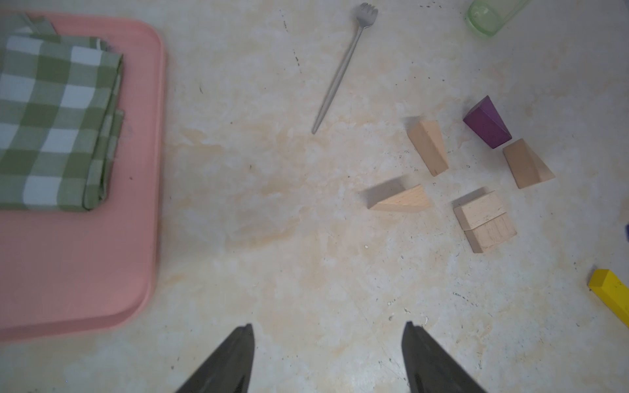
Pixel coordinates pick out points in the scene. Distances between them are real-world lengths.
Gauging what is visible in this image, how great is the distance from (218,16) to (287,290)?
321 millimetres

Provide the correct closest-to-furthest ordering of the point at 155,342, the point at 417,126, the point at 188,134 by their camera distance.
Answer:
the point at 155,342, the point at 188,134, the point at 417,126

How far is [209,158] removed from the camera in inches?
9.41

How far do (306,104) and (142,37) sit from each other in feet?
0.644

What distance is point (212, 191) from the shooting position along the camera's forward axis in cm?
23.3

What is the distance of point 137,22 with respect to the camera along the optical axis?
24.2 centimetres

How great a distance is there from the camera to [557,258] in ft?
0.949

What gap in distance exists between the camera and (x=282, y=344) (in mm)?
216

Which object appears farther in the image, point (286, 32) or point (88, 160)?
point (286, 32)

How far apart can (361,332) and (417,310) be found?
6.9 centimetres

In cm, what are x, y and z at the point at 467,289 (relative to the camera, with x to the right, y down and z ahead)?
(17.6, 9.6, 25.9)

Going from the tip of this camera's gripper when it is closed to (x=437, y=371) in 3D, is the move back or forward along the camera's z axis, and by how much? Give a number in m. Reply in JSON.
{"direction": "back", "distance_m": 0.030}

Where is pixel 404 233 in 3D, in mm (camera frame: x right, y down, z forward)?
(102, 35, 260)

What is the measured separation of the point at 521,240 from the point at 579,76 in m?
0.313

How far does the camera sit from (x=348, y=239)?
247 mm

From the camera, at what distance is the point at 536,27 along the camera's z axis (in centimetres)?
37.6

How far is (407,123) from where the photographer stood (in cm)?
29.2

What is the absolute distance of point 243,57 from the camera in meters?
0.270

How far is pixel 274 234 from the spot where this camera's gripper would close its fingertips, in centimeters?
14.9

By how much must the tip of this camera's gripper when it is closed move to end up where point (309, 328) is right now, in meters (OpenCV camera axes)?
(-0.009, 0.069, 0.128)

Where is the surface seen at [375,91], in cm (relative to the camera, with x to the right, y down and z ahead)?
(7.6, -13.9, 29.4)

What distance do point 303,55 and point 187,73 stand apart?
0.465 ft

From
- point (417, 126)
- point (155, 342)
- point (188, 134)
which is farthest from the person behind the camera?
point (417, 126)

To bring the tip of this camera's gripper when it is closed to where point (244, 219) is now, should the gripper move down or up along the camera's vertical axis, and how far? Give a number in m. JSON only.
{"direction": "up", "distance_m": 0.033}

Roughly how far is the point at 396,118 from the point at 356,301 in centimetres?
21.9

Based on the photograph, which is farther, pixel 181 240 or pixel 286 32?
pixel 286 32

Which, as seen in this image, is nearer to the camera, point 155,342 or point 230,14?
point 155,342
